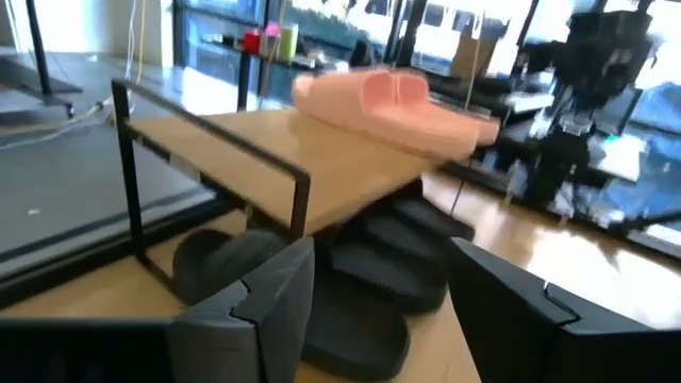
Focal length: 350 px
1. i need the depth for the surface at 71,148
Around 229.4 centimetres.
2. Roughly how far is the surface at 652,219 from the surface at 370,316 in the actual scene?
About 64.8 centimetres.
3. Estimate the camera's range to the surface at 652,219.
Approximately 64.9 centimetres.
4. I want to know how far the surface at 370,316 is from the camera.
33.6 centimetres from the camera.
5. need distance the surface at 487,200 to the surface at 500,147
approx 36.3 centimetres
